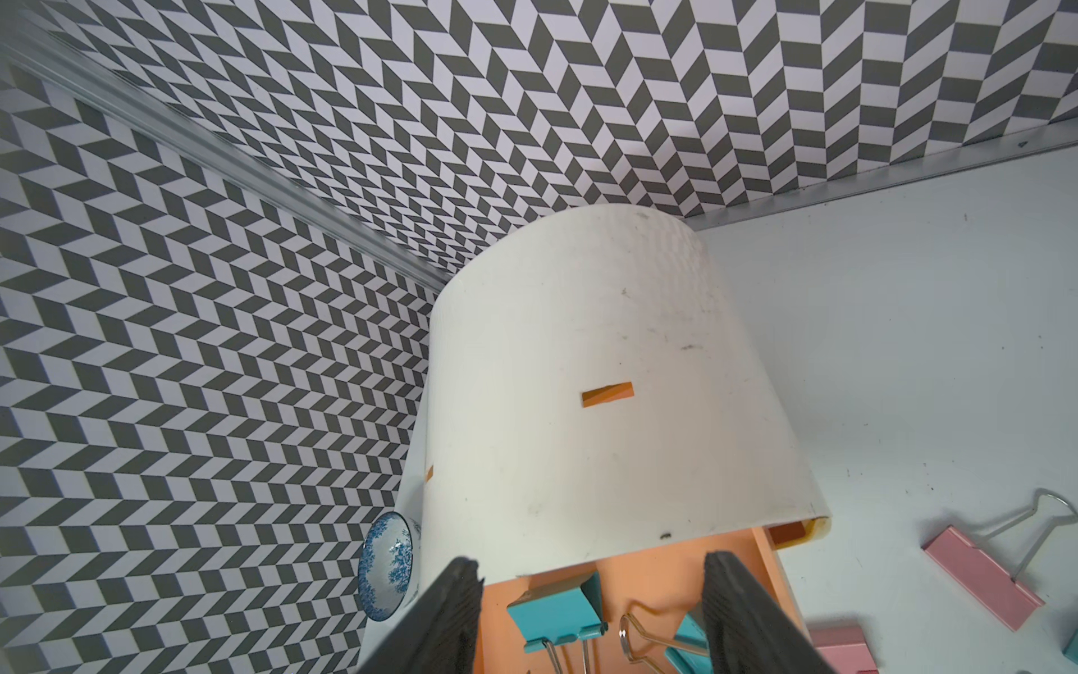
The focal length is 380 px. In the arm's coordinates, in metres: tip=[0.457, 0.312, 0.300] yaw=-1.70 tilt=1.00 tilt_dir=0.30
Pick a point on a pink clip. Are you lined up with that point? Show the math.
Pink clip: pixel (997, 588)
Spot straight below the gripper: (640, 556)
Error right in the picture ≈ 0.135 m
Error up in the picture ≈ -0.022 m
Picture right, in the arm's axes = (cos(yaw), sin(yaw)) = (cos(-1.70), sin(-1.70)) = (-0.129, -0.992)
Picture up, in the arm's axes = (-sin(yaw), cos(yaw)) = (0.992, -0.129)
Move = error right · picture right + error up · picture up = 0.135 · (-0.129, -0.992) + (-0.022) · (0.992, -0.129) = (-0.039, -0.131) m
Target = tip + move = (0.457, 0.312) + (-0.039, -0.131) = (0.418, 0.181) m
Length of the move = √((-0.039)² + (-0.131)²) = 0.137 m
Lined up (within 0.02 m)? 0.137 ≥ 0.02, so no
